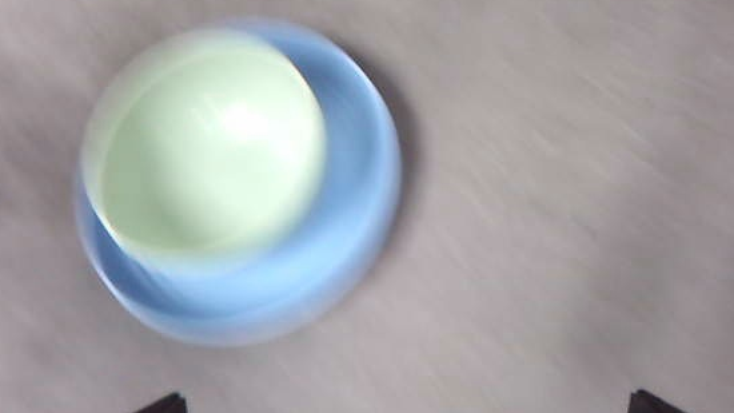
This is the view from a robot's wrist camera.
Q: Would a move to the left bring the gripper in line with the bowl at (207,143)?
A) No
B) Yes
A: B
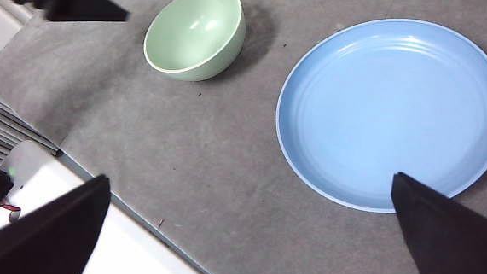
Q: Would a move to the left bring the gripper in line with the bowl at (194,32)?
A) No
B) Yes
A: B
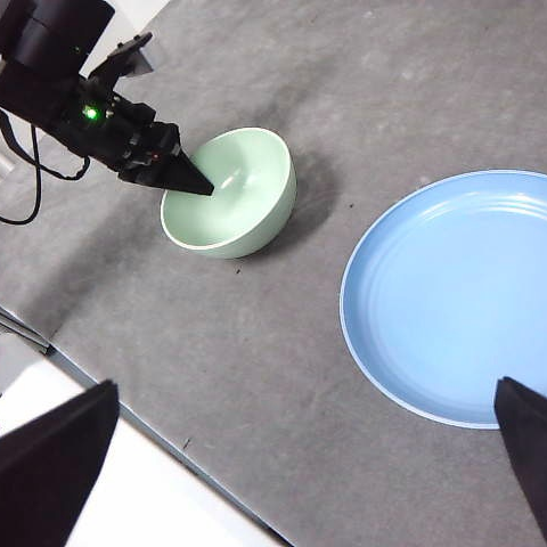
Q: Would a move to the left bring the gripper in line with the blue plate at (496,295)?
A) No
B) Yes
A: A
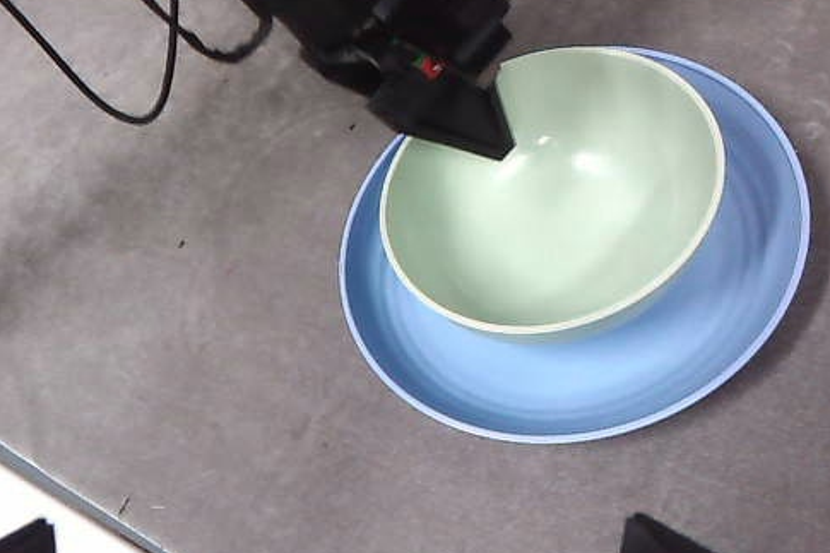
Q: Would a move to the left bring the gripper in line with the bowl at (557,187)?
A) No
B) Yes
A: A
